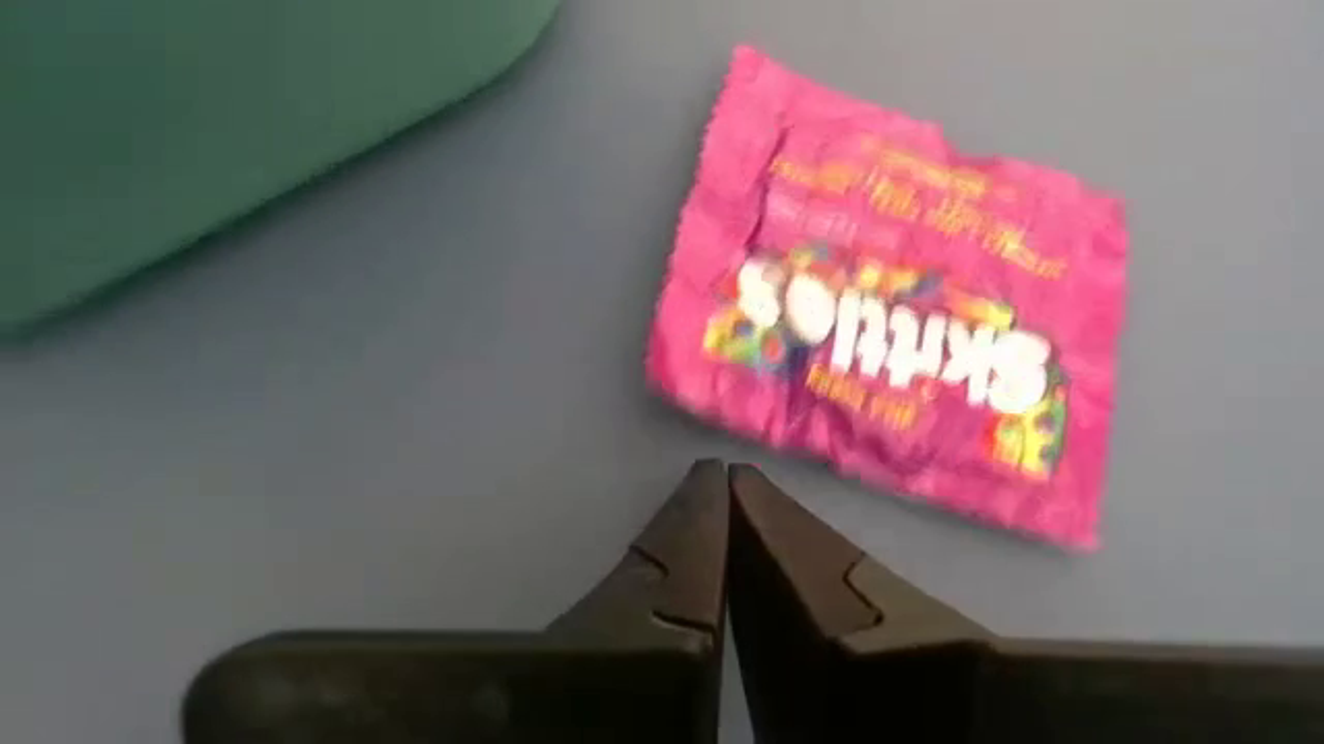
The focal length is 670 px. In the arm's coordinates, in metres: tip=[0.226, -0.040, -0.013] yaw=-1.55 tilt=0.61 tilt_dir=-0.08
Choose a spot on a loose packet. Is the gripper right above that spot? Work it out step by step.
Loose packet: at (716, 414)
Where the gripper would land: (732, 488)
Gap right in the picture ≈ -0.003 m
Gap up in the picture ≈ 0.011 m
Picture right, in the arm's axes = (cos(yaw), sin(yaw)) = (cos(-1.55), sin(-1.55)) = (0.021, -1.000)
Picture up, in the arm's axes = (-sin(yaw), cos(yaw)) = (1.000, 0.021)
Move = gap right * picture right + gap up * picture up = -0.003 * (0.021, -1.000) + 0.011 * (1.000, 0.021) = (0.011, 0.003) m
Goal = tip + move = (0.226, -0.040) + (0.011, 0.003) = (0.237, -0.037) m
Length of the move = sqrt(0.011^2 + 0.003^2) = 0.011 m
Lined up (within 0.02 m)? 0.011 < 0.02, so yes
